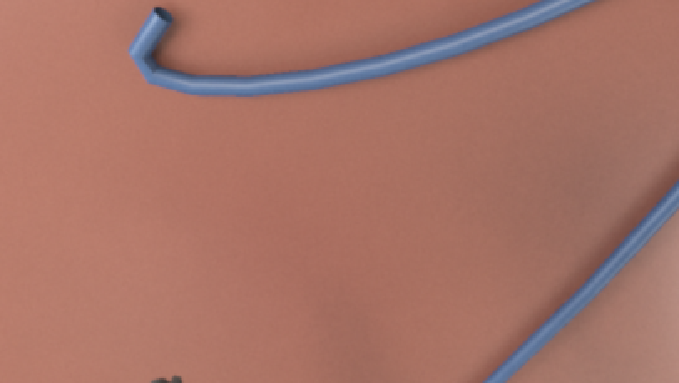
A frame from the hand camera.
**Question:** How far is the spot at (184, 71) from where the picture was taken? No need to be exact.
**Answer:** 0.21 m

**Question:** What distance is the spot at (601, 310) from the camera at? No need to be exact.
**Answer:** 0.25 m

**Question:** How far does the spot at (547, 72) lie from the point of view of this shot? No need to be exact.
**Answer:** 0.20 m

